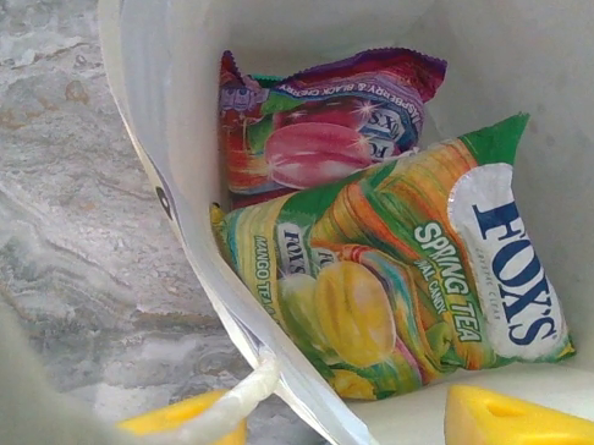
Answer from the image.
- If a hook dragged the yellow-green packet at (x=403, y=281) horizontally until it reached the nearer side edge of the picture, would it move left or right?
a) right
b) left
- a)
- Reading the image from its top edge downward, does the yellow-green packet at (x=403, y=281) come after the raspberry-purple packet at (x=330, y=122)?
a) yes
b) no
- a)
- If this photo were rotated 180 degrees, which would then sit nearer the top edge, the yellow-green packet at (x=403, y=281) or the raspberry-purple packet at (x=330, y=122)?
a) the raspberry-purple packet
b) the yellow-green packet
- b)
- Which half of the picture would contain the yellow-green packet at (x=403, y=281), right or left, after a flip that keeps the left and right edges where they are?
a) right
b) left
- a)
